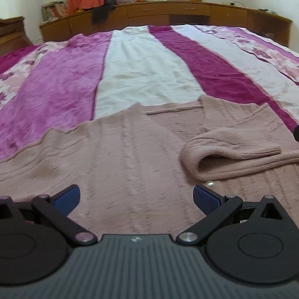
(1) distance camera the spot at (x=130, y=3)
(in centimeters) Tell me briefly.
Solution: The range from the camera to the spot at (x=130, y=3) is 166.7cm.
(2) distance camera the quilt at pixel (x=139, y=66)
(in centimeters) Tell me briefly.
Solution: The range from the camera to the quilt at pixel (x=139, y=66) is 56.1cm.
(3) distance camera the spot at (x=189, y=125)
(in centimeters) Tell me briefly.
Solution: The range from the camera to the spot at (x=189, y=125) is 33.9cm.
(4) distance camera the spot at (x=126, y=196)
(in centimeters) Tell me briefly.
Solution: The range from the camera to the spot at (x=126, y=196) is 22.3cm.
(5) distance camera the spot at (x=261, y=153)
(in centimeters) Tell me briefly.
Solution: The range from the camera to the spot at (x=261, y=153) is 24.5cm.
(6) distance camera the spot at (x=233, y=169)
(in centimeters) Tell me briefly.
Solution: The range from the camera to the spot at (x=233, y=169) is 23.5cm.
